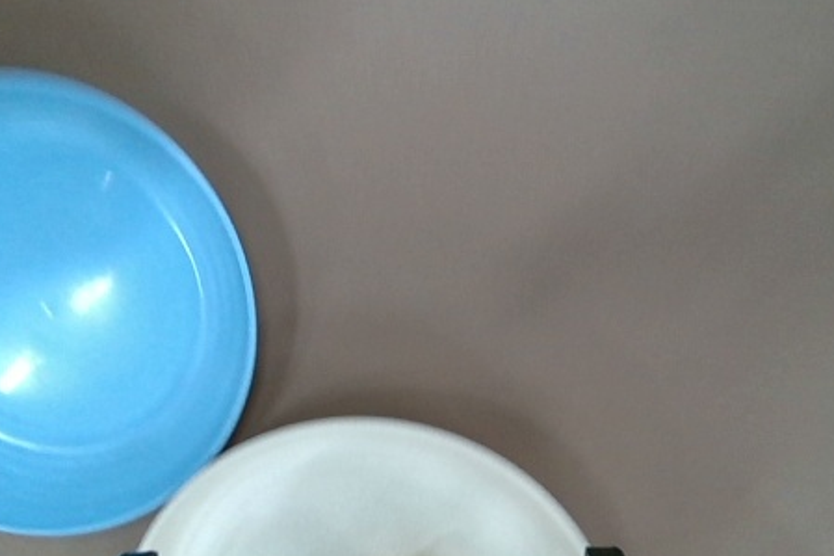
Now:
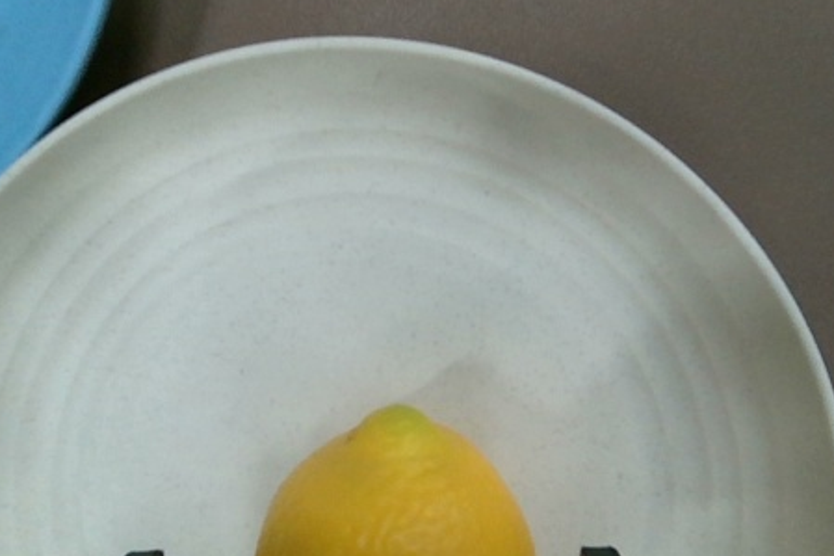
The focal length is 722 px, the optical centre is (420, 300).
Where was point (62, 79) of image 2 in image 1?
[219, 434]
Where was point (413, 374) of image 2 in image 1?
out of view
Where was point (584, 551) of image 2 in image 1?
on the gripper
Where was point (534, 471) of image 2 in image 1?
out of view
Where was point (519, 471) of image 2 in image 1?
out of view
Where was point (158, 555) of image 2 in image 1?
on the gripper
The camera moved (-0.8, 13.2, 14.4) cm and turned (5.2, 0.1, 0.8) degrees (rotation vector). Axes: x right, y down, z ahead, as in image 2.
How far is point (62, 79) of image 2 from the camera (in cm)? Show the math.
Same point in image 1: (219, 434)
Lens distortion: small
With the camera's turn undone = (219, 434) rotated by (-5.2, -0.1, -0.8) degrees = (216, 506)
Shift in y = 506 − 79 = 427 px
Pixels from centre = 506 − 300 = 206 px
Depth = (focal length × move down − pixels from centre × move ahead) / shift = (722 × 13.2 − 206 × 14.4) / 427 = (9530.4 − 2966.4) / 427 = 6564 / 427 = 15.4 cm
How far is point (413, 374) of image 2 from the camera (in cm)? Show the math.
Same point in image 1: out of view, so can't triangulate
Depth ≈ 16.8 cm
